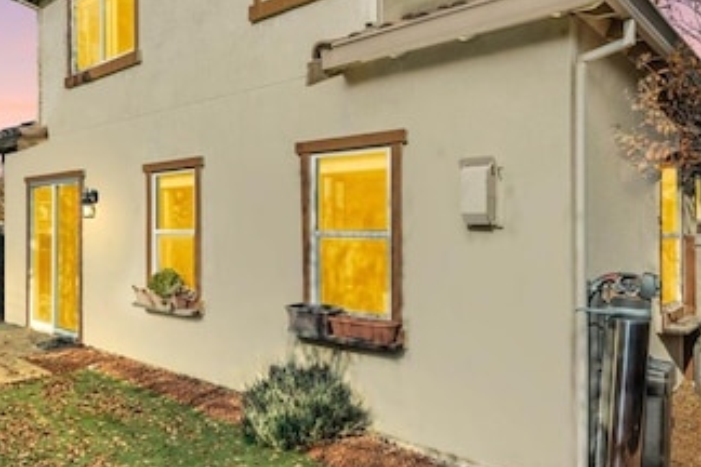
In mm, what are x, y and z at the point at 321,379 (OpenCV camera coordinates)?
(-273, 1280, 6308)

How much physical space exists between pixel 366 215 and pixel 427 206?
72cm

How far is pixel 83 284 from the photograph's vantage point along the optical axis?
10058 millimetres

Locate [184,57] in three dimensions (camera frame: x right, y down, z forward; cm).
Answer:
(-199, -212, 809)

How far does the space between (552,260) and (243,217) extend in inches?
137

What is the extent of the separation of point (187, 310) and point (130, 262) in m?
1.66

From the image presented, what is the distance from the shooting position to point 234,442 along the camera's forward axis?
602 cm

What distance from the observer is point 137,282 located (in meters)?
8.96

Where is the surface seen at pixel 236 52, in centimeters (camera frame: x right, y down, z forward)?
(-124, -196, 733)

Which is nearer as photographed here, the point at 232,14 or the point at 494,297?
the point at 494,297

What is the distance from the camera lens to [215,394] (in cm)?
747

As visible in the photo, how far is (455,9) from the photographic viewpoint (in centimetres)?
502

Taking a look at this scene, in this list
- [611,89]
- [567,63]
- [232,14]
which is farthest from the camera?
[232,14]

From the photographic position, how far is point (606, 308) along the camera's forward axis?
15.8ft

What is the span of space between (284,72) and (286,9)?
627 mm

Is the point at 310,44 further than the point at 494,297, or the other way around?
the point at 310,44

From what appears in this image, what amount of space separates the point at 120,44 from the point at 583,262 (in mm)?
7147

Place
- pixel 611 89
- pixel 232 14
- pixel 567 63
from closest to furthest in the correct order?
pixel 567 63 < pixel 611 89 < pixel 232 14

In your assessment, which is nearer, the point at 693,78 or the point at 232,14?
the point at 693,78

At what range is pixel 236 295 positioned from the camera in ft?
24.2

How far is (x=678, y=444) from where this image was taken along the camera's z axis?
20.6 feet

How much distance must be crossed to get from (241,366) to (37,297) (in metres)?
5.70

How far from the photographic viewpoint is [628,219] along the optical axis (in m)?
6.16
